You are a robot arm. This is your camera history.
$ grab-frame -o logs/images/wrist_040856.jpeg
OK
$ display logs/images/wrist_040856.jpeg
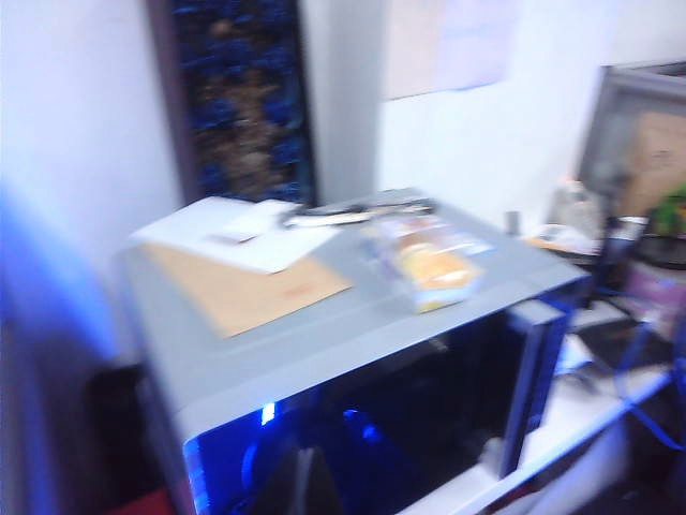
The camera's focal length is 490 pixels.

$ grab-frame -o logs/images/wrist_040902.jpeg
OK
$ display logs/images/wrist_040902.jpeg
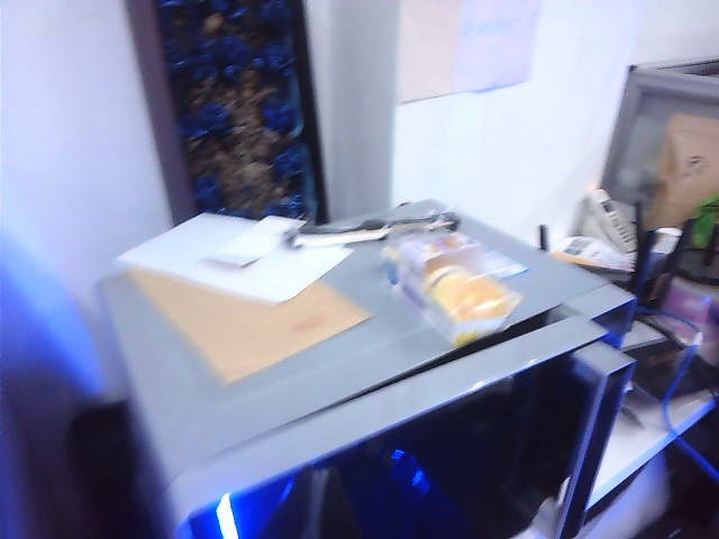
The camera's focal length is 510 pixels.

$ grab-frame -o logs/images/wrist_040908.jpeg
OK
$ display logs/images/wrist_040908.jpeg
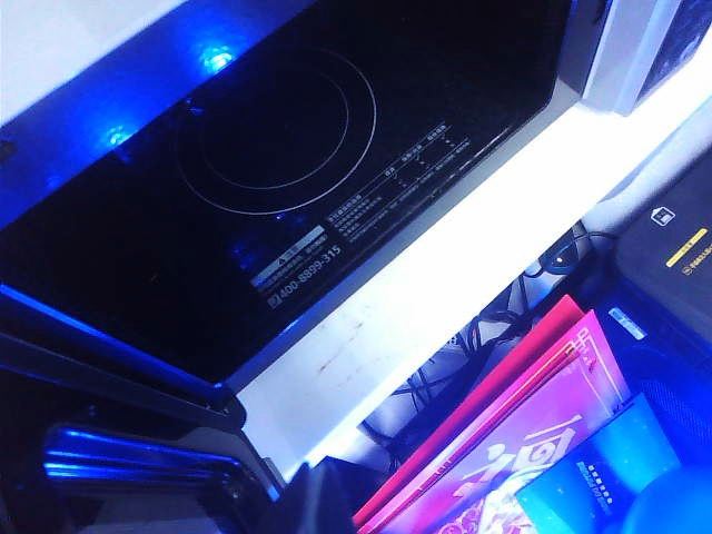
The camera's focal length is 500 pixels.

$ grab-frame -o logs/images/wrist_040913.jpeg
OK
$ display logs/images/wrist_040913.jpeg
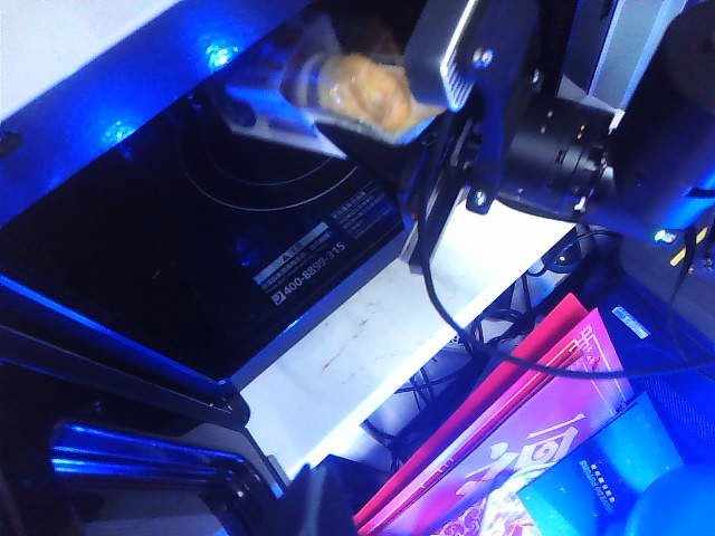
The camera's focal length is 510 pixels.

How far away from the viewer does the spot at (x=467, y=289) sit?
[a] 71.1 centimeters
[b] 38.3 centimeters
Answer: b
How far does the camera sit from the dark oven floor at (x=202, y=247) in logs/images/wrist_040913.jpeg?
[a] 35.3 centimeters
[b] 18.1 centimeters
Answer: a
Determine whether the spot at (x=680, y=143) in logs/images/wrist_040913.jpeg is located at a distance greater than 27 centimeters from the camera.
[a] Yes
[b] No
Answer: b
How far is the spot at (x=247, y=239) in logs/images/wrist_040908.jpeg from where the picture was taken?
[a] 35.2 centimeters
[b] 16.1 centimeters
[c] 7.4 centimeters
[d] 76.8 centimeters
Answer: a
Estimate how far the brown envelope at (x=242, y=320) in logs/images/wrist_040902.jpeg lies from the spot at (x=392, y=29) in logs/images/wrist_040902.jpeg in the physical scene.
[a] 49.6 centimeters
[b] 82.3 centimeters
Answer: a
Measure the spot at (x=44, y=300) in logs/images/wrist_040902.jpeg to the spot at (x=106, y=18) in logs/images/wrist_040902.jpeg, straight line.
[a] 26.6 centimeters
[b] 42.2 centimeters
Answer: b
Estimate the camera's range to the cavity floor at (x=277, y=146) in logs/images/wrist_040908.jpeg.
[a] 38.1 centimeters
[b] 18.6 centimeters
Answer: a
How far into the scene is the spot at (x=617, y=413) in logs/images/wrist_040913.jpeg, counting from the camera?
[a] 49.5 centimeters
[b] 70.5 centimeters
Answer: b
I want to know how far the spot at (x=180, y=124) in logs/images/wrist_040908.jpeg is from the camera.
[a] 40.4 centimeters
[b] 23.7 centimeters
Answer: a
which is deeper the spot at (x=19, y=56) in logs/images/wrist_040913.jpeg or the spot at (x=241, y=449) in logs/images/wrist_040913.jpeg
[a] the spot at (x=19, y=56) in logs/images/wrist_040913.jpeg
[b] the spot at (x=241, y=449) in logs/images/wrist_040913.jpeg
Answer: b
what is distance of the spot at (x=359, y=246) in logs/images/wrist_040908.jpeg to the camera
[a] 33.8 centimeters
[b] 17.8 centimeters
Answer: a
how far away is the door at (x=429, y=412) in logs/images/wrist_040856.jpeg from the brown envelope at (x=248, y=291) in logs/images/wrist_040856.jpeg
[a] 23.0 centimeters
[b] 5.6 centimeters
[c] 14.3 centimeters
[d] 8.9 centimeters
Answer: a
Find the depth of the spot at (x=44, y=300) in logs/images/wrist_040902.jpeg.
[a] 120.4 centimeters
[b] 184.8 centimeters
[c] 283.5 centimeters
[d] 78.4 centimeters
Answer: d
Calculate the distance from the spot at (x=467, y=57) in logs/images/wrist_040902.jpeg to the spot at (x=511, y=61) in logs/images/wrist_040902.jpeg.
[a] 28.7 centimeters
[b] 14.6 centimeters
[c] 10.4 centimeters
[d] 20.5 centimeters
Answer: c
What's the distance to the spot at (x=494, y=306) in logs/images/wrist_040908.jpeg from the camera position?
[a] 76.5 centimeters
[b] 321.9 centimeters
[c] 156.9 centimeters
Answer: a
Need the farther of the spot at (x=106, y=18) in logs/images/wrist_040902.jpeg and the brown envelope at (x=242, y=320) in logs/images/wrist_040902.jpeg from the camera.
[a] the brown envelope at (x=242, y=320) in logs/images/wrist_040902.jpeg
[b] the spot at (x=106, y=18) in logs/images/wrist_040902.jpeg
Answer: b
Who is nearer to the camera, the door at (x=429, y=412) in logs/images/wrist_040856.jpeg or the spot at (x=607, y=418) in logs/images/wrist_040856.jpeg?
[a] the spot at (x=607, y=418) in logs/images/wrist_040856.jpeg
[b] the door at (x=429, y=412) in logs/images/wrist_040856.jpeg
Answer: b
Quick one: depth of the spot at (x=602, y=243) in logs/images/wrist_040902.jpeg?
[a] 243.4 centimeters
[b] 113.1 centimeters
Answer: b
